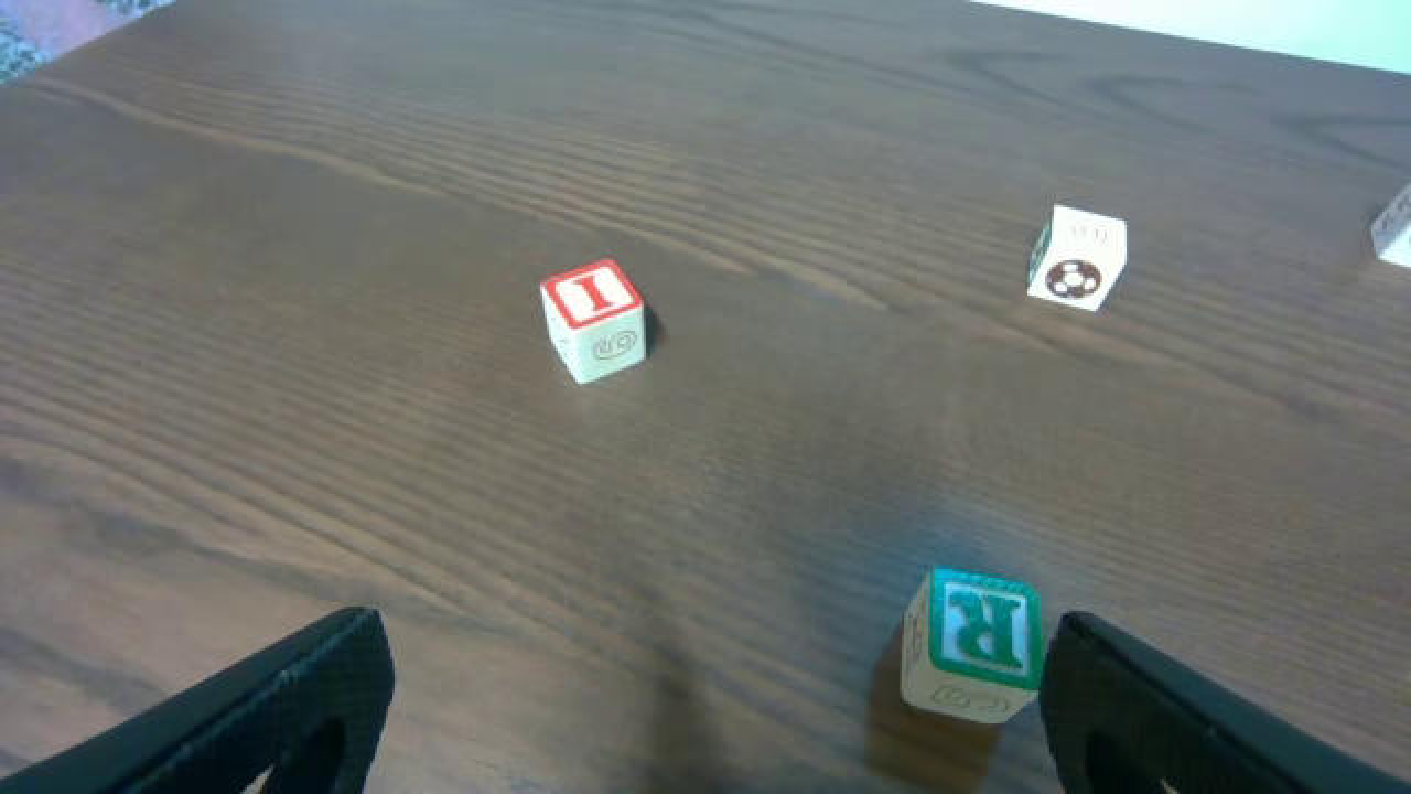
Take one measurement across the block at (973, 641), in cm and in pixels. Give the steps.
Actual span ≈ 4.0 cm
Opposite edges: (960, 718), (985, 577)
Span in the image = √((985 - 960)² + (718 - 577)²) = 143 px
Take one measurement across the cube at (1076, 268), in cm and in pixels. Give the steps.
Actual span ≈ 4.0 cm
Opposite edges: (1067, 305), (1090, 213)
Span in the image = √((1090 - 1067)² + (305 - 213)²) = 95 px
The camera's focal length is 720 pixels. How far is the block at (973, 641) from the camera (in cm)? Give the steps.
Distance = focal length × actual span / span in the image = 720 × 4.0 / 143 = 20.1 cm
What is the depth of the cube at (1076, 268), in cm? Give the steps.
Distance = focal length × actual span / span in the image = 720 × 4.0 / 95 = 30.3 cm
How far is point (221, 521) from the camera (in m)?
0.237
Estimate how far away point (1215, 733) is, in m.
0.064
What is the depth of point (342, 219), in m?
0.341
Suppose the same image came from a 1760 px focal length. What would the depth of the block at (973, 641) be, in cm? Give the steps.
Distance = focal length × actual span / span in the image = 1760 × 4.0 / 143 = 49.2 cm
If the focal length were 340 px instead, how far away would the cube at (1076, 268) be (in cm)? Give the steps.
Distance = focal length × actual span / span in the image = 340 × 4.0 / 95 = 14.3 cm
